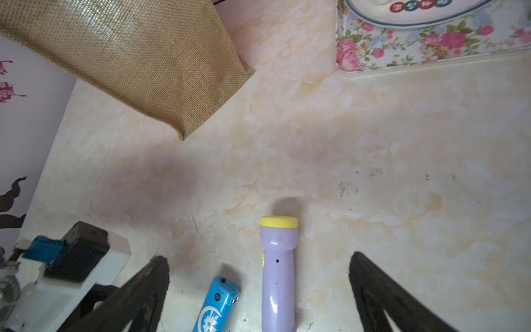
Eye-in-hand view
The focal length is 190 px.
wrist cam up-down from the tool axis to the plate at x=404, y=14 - up by 14.2 centimetres
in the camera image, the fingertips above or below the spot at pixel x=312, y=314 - above
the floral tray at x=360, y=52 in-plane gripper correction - right by 15.0 centimetres, then up by 9.8 centimetres
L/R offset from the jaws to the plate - right by 20.3 centimetres
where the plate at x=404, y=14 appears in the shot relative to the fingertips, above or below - above
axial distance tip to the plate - 25.7 centimetres
